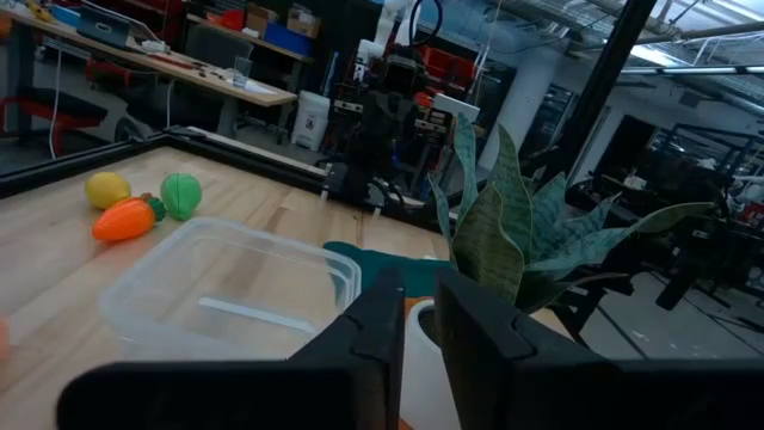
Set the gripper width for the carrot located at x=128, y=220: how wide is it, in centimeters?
4.1
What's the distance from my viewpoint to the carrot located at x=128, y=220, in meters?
0.402
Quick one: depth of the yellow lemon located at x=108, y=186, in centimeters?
44.1
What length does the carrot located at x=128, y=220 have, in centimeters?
8.4
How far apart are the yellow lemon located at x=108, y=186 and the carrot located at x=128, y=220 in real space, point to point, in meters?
0.074
